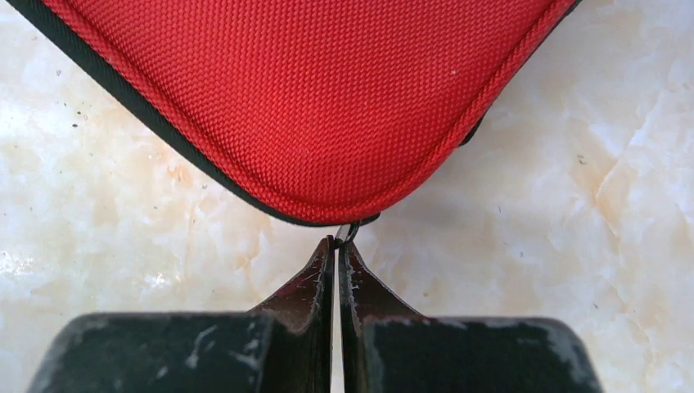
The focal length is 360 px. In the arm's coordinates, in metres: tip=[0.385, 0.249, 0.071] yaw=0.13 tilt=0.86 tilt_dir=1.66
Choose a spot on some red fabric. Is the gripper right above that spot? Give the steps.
Red fabric: pixel (326, 93)
Where the gripper would land: (334, 233)
Gap right in the picture ~ -0.006 m
Gap up in the picture ~ 0.050 m
Picture right, in the arm's axes = (cos(yaw), sin(yaw)) = (cos(0.13), sin(0.13)) = (0.992, 0.130)
Picture up, in the arm's axes = (-sin(yaw), cos(yaw)) = (-0.130, 0.992)
Move = gap right * picture right + gap up * picture up = -0.006 * (0.992, 0.130) + 0.050 * (-0.130, 0.992) = (-0.012, 0.049) m
New position = tip + move = (0.385, 0.249) + (-0.012, 0.049) = (0.373, 0.298) m
Length of the move = sqrt((-0.012)**2 + 0.049**2) = 0.050 m
Lined up (within 0.02 m)? 0.050 >= 0.02, so no
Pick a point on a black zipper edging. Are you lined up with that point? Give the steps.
Black zipper edging: pixel (59, 34)
Where the gripper would land: (334, 233)
Gap right in the picture ~ -0.085 m
Gap up in the picture ~ 0.069 m
Picture right, in the arm's axes = (cos(yaw), sin(yaw)) = (cos(0.13), sin(0.13)) = (0.992, 0.130)
Picture up, in the arm's axes = (-sin(yaw), cos(yaw)) = (-0.130, 0.992)
Move = gap right * picture right + gap up * picture up = -0.085 * (0.992, 0.130) + 0.069 * (-0.130, 0.992) = (-0.093, 0.057) m
New position = tip + move = (0.385, 0.249) + (-0.093, 0.057) = (0.292, 0.306) m
Length of the move = sqrt((-0.093)**2 + 0.057**2) = 0.109 m
Lined up (within 0.02 m)? 0.109 >= 0.02, so no
